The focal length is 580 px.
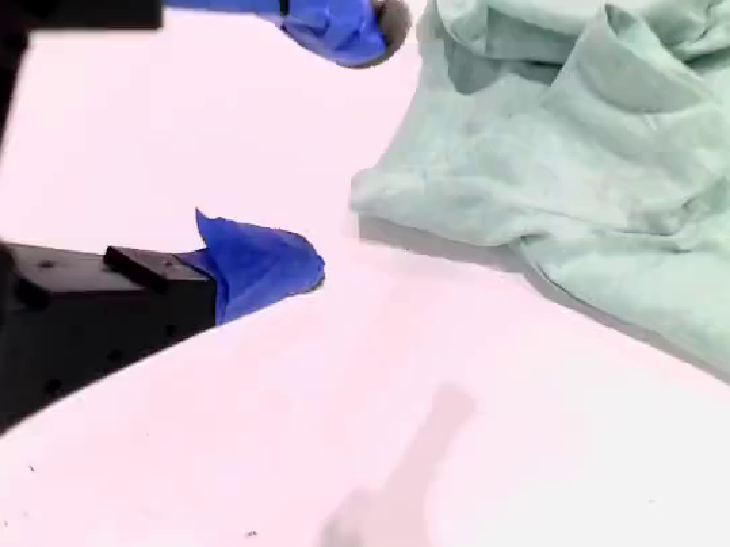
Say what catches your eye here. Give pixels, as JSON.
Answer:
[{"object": "bunched fabric", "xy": [589, 146]}]

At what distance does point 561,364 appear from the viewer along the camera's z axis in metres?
0.184

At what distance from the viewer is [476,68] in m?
0.243

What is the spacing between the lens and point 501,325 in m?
0.199

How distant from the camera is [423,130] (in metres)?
0.247

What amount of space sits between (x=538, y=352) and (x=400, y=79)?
0.511 ft

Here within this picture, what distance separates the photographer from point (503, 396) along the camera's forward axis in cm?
19.2

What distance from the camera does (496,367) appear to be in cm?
19.5

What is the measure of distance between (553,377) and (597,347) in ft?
0.056

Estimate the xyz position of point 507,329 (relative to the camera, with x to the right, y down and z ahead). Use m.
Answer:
(0.048, 0.021, 0.197)

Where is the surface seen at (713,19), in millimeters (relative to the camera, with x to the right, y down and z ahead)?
(112, -90, 191)

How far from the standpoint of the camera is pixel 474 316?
206mm

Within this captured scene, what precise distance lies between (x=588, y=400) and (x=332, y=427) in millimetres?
95

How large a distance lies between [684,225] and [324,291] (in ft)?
0.447

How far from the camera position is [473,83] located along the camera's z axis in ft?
0.793
